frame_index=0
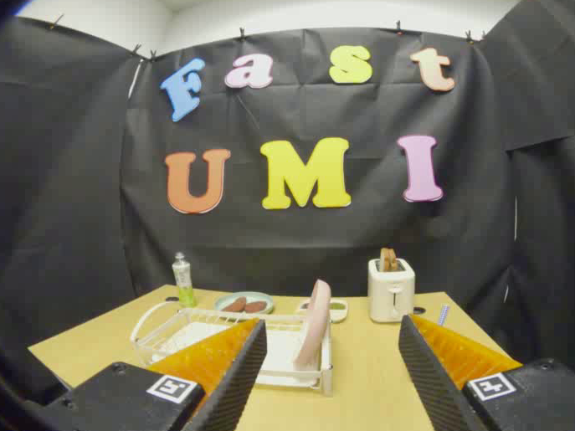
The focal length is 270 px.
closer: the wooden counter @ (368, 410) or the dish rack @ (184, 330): The wooden counter.
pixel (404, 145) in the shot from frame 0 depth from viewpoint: 94.4 centimetres.
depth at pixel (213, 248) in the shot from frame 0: 109.4 centimetres.
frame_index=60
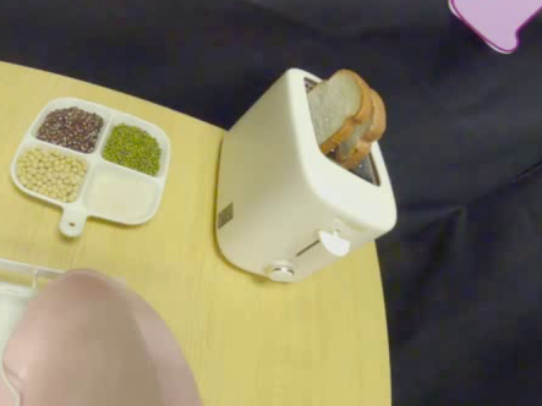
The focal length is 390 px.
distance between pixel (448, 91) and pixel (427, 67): 6.9 centimetres.
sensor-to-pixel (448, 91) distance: 61.8 centimetres.
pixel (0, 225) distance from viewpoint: 30.0 centimetres.
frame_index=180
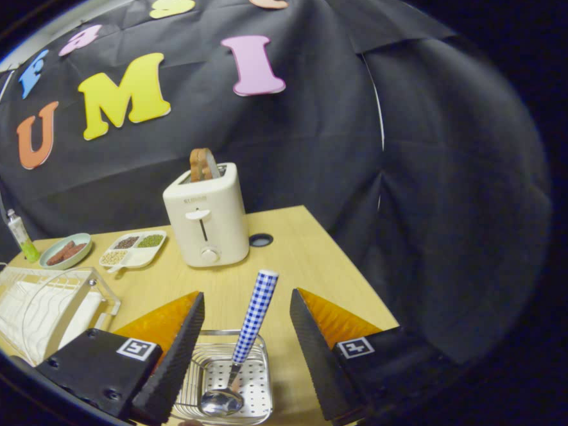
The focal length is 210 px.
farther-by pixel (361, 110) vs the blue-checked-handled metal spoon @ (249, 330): 46.2 centimetres.
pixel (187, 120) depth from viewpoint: 49.6 centimetres.
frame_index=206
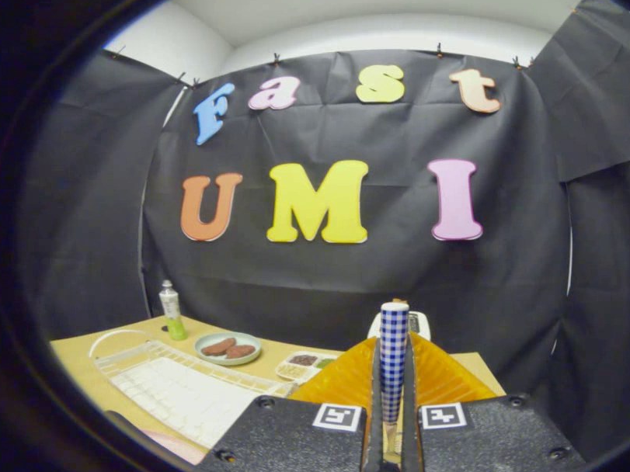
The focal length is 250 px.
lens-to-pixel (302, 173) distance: 84.2 centimetres.
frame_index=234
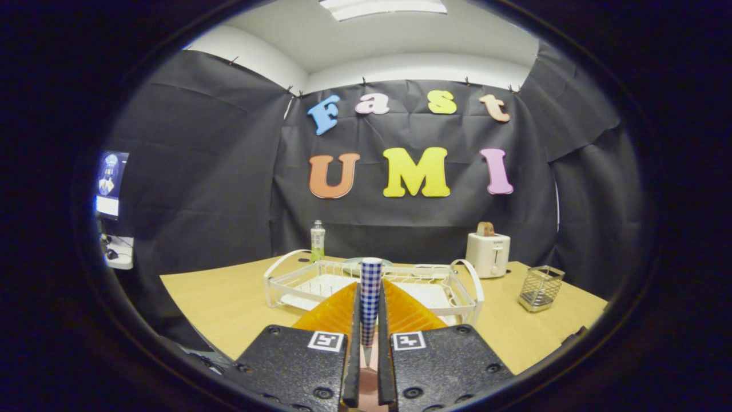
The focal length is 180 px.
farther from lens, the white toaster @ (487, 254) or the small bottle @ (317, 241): The small bottle.
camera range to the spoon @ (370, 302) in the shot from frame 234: 11.1 centimetres.
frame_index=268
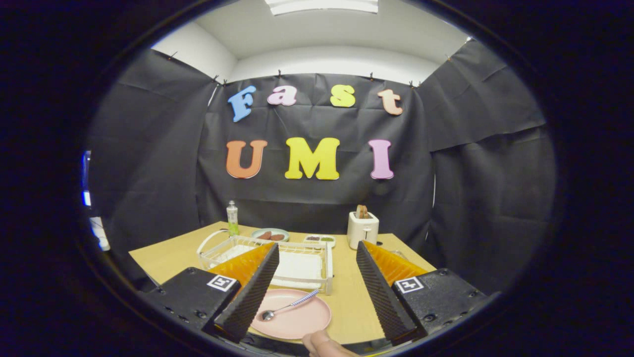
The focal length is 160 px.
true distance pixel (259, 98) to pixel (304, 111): 40.4 centimetres.
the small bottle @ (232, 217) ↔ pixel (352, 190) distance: 72.5 centimetres.
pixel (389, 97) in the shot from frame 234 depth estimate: 100.1 centimetres.
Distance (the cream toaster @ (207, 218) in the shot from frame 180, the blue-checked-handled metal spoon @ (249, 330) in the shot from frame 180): 21.7 centimetres.
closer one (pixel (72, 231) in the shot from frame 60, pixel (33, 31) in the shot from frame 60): Pixel (72, 231) in the shot from frame 60.
